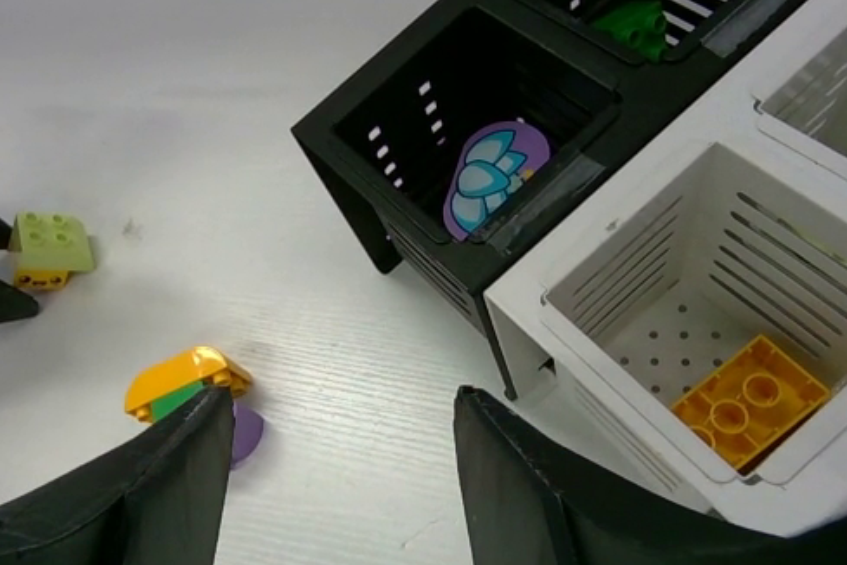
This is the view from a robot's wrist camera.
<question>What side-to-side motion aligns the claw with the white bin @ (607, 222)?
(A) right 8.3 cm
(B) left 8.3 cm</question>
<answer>(A)</answer>
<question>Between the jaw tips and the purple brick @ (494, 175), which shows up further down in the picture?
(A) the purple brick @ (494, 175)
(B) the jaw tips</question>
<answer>(B)</answer>
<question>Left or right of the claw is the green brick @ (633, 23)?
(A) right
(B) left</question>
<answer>(A)</answer>
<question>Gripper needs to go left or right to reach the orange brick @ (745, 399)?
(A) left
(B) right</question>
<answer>(B)</answer>
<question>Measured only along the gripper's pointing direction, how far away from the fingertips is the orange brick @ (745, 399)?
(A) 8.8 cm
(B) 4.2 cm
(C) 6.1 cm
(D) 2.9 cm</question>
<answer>(C)</answer>
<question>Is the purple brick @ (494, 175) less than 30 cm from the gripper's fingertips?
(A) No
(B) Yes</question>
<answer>(B)</answer>
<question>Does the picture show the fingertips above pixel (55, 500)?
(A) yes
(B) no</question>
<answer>(A)</answer>
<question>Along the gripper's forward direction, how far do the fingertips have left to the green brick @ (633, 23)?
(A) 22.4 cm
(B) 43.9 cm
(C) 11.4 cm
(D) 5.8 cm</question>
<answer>(A)</answer>
